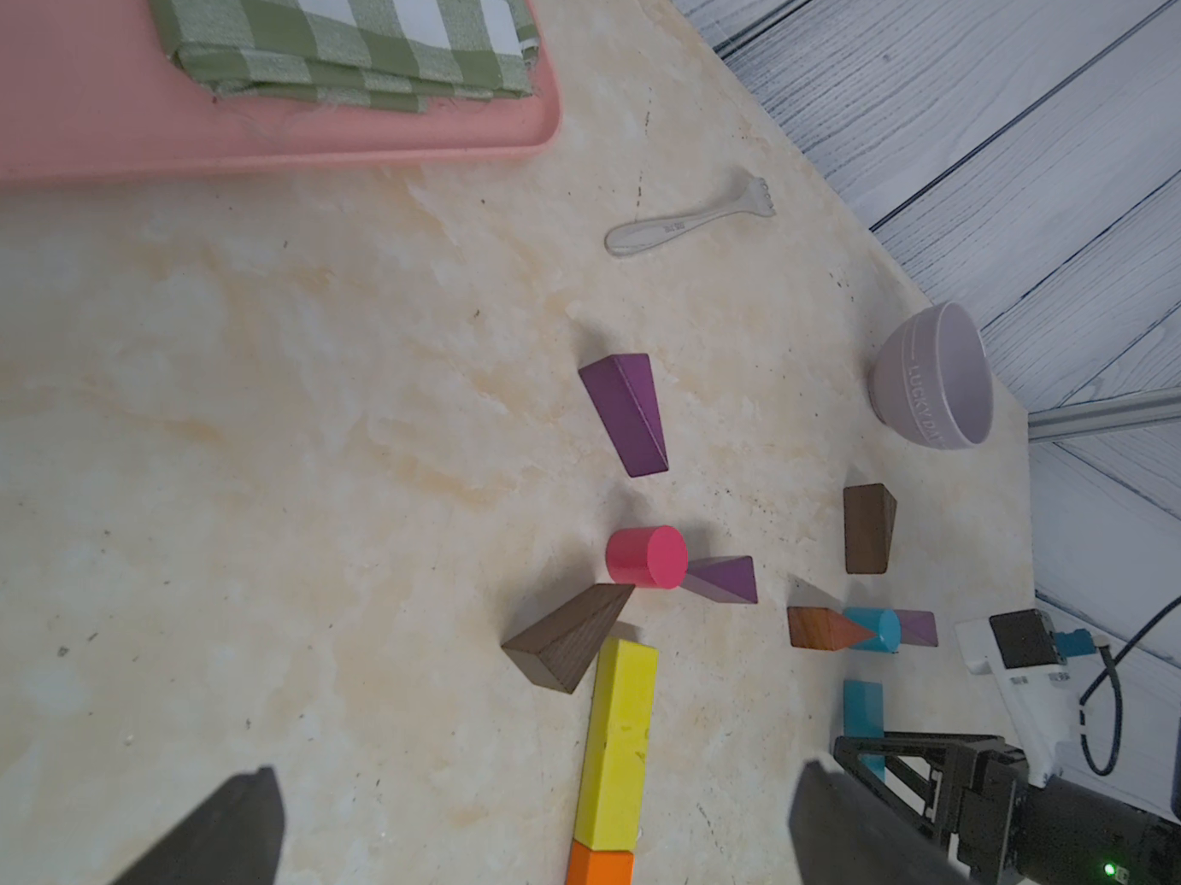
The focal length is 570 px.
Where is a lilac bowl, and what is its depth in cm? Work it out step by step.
Pixel: (931, 376)
Edges: (911, 318), (947, 449)
Span in the image = √((947 − 911)² + (449 − 318)²) = 136 px
Real span ≈ 10.2 cm
Depth = focal length × real span / span in the image = 570 × 10.2 / 136 = 42.8 cm
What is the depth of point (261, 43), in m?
0.21
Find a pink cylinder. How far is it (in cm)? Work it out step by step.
Pixel: (647, 557)
Edges: (606, 557), (687, 557)
Span in the image = 687 − 606 = 81 px
Real span ≈ 4.0 cm
Depth = focal length × real span / span in the image = 570 × 4.0 / 81 = 28.1 cm
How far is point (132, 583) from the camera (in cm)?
18.6
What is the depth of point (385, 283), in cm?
25.0
